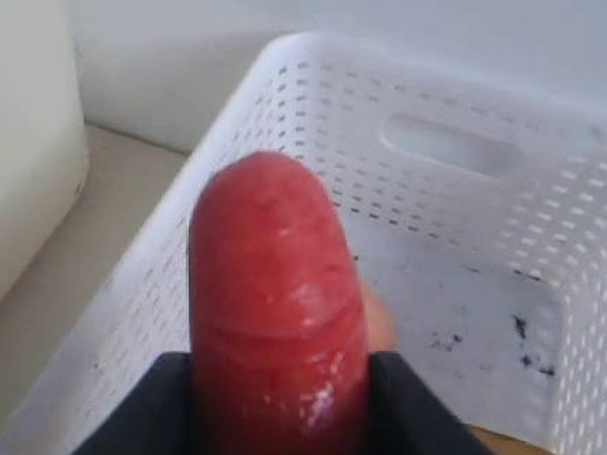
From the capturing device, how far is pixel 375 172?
0.282m

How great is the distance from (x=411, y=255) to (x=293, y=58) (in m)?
0.098

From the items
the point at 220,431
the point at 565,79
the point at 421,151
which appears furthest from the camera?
the point at 421,151

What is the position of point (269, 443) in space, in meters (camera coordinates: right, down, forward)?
(-0.004, 0.027, 0.087)

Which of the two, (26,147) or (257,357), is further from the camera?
(26,147)

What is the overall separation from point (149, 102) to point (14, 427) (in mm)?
185

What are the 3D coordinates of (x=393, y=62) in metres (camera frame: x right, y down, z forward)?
(0.032, -0.058, 0.245)

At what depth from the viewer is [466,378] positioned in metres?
0.264

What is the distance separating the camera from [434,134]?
26.0 centimetres

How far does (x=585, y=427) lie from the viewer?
0.728 feet

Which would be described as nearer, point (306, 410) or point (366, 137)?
point (306, 410)

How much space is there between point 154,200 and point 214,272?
0.730ft

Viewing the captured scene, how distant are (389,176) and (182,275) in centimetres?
10.0

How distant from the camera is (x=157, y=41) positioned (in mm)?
283

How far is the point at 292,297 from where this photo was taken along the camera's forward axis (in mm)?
91

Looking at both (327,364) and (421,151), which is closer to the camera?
(327,364)

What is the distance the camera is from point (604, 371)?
22.2 cm

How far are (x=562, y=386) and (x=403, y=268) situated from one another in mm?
74

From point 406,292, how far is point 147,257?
12.5cm

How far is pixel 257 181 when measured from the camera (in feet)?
0.328

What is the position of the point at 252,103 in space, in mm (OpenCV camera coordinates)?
(-18, -43, 240)

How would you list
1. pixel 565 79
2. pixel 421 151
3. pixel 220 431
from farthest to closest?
1. pixel 421 151
2. pixel 565 79
3. pixel 220 431

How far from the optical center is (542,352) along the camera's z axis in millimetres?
271
